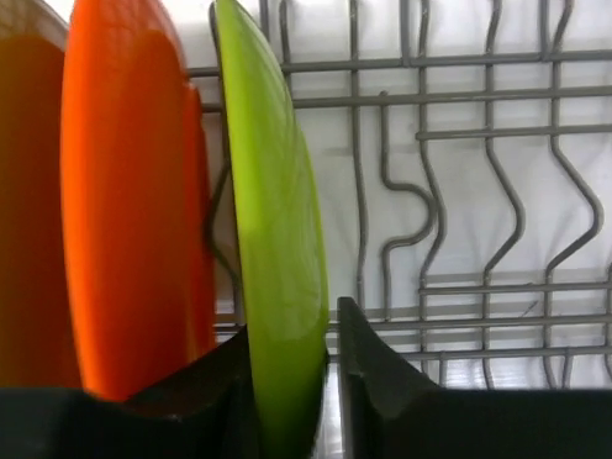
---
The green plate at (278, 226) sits nine centimetres from the camera.
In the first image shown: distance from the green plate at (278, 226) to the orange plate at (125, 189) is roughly three centimetres
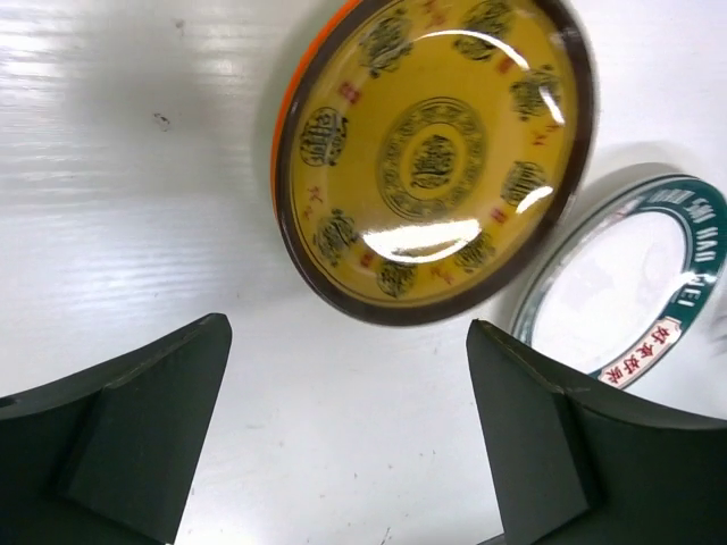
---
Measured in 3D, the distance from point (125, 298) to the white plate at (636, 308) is thirty-three centimetres.
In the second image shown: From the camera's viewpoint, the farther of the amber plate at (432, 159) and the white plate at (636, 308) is the white plate.
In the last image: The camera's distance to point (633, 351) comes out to thirty-four centimetres.
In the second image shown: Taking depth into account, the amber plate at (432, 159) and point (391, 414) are seventeen centimetres apart.
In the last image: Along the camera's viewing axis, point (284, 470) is twenty-eight centimetres out.
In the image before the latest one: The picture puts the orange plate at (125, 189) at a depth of nine centimetres.
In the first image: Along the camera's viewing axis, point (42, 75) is twelve centimetres out.
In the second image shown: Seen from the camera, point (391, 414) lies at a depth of twenty-nine centimetres.
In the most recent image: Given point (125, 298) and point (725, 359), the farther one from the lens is point (725, 359).
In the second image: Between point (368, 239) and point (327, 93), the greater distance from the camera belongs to point (368, 239).
